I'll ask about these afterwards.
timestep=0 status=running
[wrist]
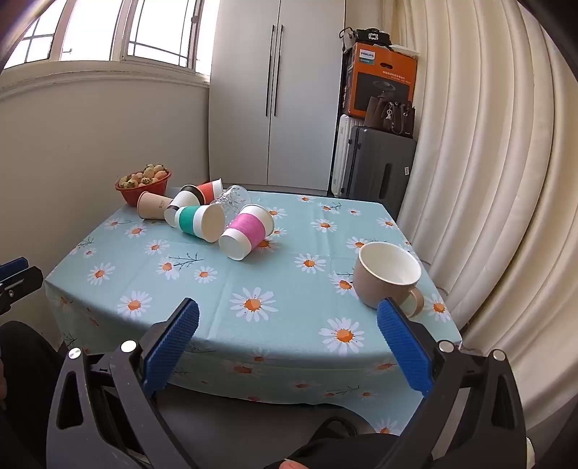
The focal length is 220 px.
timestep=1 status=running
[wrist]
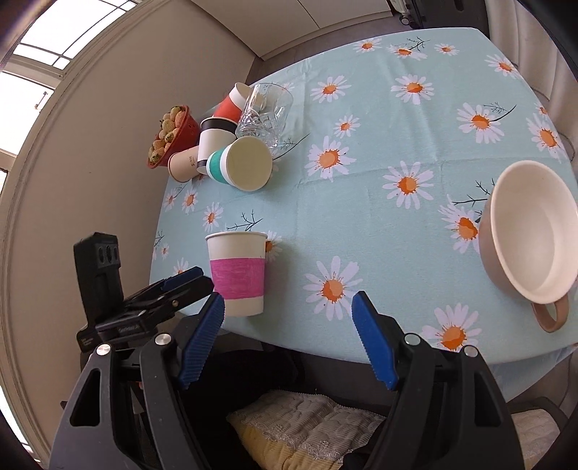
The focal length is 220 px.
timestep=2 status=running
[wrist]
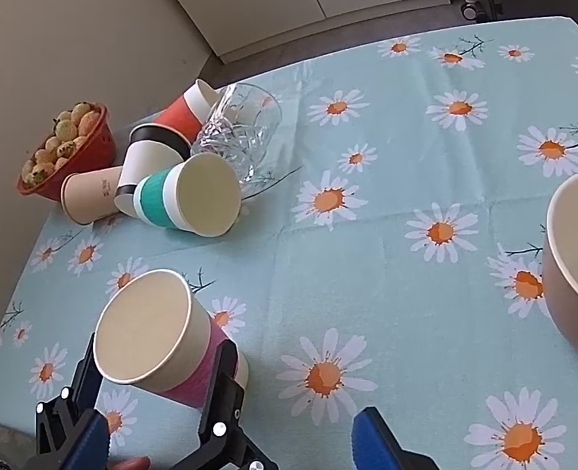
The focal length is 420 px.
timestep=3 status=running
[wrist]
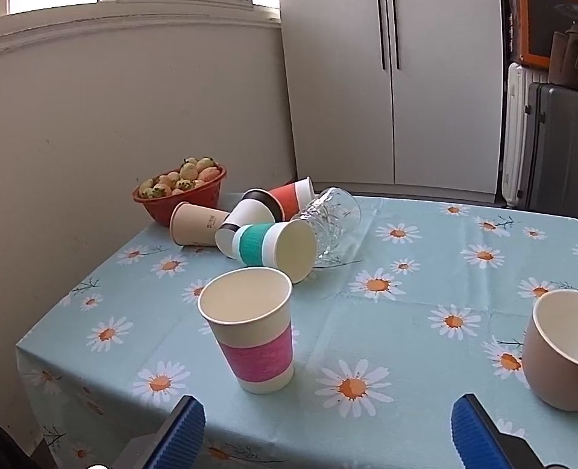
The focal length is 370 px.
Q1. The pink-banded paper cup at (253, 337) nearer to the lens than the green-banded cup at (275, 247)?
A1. Yes.

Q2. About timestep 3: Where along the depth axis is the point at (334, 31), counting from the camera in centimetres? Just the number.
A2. 155.0

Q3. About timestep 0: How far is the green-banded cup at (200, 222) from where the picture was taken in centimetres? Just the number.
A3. 38.8

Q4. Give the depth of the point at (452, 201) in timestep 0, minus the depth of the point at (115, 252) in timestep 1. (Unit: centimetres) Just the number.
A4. 63.4

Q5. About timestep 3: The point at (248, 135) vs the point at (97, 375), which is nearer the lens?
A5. point at (97, 375)

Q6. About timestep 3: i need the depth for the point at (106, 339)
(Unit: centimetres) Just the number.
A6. 40.7

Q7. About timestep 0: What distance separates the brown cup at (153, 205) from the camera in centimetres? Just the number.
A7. 45.9

